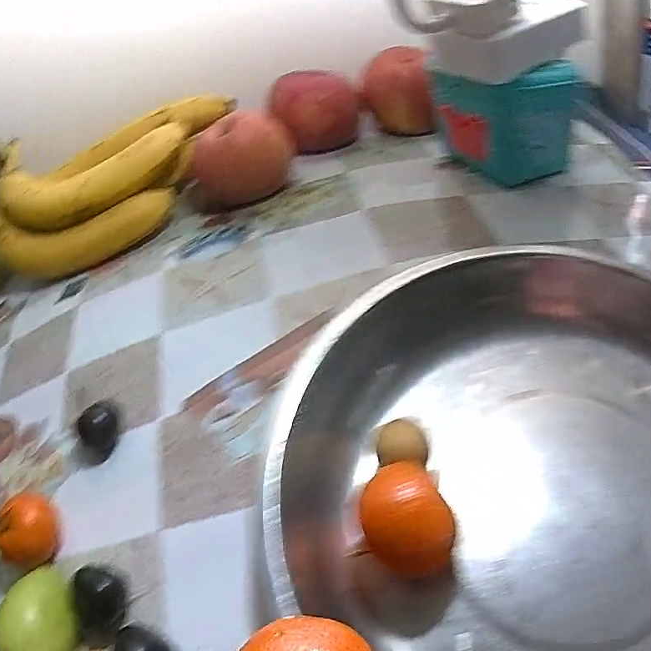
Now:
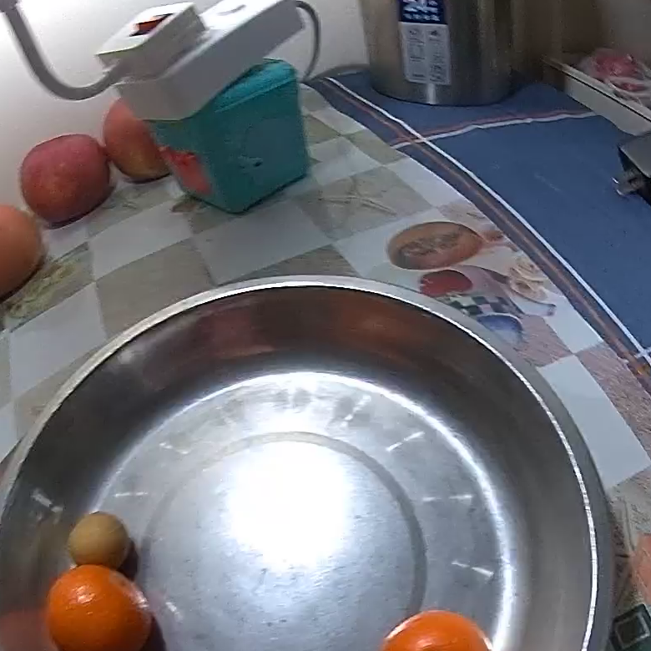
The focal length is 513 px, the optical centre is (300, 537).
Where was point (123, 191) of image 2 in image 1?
[371, 139]
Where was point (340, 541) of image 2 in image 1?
[633, 499]
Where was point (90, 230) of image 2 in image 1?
[346, 164]
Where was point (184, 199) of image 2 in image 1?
[447, 160]
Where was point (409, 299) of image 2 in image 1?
out of view
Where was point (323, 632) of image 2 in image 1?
[615, 579]
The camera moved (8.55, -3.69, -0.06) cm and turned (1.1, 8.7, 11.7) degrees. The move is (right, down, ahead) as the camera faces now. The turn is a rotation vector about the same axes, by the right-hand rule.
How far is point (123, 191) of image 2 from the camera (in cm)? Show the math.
Same point in image 1: (371, 139)
Lens distortion: too large to triangulate
Depth ≈ 31.8 cm
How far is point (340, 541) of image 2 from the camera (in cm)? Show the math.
Same point in image 1: (633, 499)
Lens distortion: too large to triangulate
Depth ≈ 19.3 cm
